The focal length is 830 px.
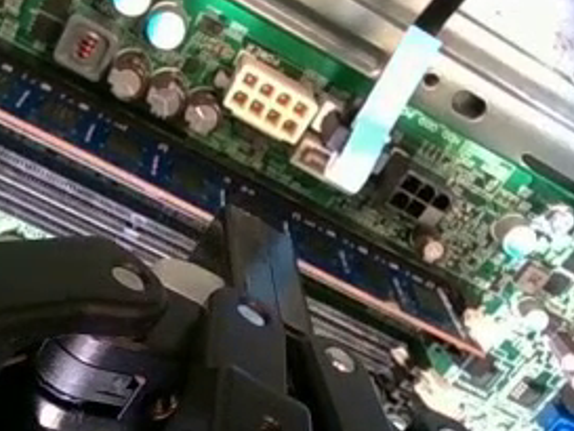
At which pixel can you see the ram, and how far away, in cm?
[83, 137], 16.3 cm

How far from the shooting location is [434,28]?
181 millimetres

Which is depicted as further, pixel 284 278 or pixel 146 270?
pixel 284 278

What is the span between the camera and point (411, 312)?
18.4 centimetres

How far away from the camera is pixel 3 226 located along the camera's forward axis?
20.0 centimetres

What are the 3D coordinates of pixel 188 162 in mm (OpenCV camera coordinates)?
(-22, -11, 180)

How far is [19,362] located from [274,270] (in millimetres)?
55

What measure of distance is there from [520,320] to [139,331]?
0.458 feet

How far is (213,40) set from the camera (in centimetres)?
18.5

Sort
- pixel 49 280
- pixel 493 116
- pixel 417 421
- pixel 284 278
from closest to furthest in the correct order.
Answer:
pixel 49 280 < pixel 417 421 < pixel 284 278 < pixel 493 116

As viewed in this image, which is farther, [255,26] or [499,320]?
[499,320]

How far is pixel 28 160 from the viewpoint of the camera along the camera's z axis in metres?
0.188

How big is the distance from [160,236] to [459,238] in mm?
74

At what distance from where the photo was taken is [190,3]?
0.182 meters

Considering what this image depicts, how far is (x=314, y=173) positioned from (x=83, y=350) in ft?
0.320

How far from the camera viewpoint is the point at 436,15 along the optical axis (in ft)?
0.595

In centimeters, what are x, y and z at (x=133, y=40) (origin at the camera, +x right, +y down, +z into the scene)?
(-3.3, -3.7, 18.0)

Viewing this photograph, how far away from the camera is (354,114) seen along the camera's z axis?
0.184 metres
